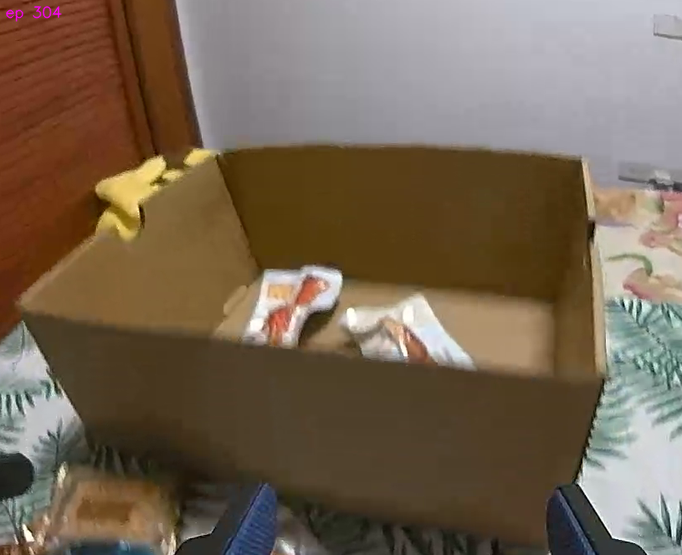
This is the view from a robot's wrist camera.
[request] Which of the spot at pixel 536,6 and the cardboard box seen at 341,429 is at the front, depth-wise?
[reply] Between the spot at pixel 536,6 and the cardboard box seen at 341,429, the one more in the foreground is the cardboard box seen at 341,429.
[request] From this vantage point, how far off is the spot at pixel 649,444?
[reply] The distance between the camera and the spot at pixel 649,444 comes out to 0.257 m.
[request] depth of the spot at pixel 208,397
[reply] The depth at the spot at pixel 208,397 is 0.229 m.
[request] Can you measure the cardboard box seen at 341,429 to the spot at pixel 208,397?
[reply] The estimated distance from the spot at pixel 208,397 to the cardboard box seen at 341,429 is 0.066 m.
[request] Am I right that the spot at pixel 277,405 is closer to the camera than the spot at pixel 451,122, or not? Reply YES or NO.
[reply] YES.
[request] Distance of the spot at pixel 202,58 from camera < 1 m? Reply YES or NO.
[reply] NO.
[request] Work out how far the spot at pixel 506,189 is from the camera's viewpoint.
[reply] In camera coordinates, the spot at pixel 506,189 has a depth of 0.360 m.
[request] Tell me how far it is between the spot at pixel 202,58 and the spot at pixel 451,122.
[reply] The direct distance between the spot at pixel 202,58 and the spot at pixel 451,122 works out to 1.111 m.
